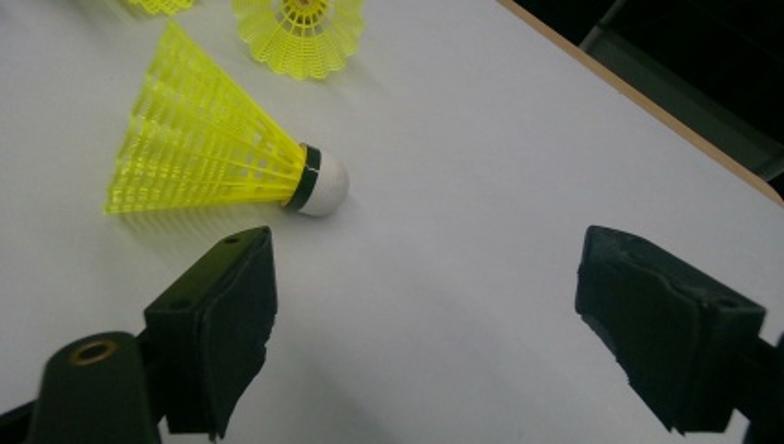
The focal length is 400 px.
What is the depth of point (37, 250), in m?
0.126
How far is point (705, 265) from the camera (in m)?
0.257
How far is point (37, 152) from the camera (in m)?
0.145
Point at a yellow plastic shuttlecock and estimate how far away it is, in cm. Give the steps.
Pixel: (208, 154)
Opposite edges: (131, 114), (347, 186)
Size in the image = sqrt((347 - 131)**2 + (186 - 114)**2) = 228 px
Actual size ~ 7.6 cm
Distance from the camera = focal length * actual size / size in the image = 400 * 7.6 / 228 = 13.3 cm
